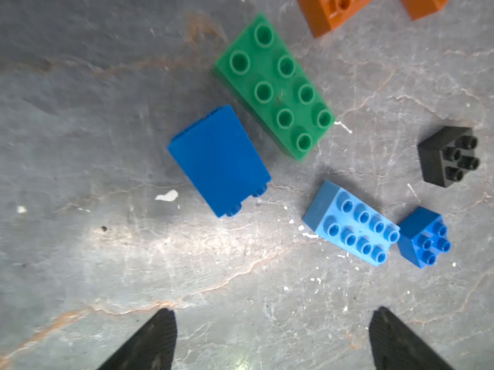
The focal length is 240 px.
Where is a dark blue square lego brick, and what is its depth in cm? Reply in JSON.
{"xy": [423, 242], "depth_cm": 18.0}
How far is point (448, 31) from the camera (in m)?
0.169
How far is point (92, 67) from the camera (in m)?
0.110
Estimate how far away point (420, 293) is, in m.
0.233
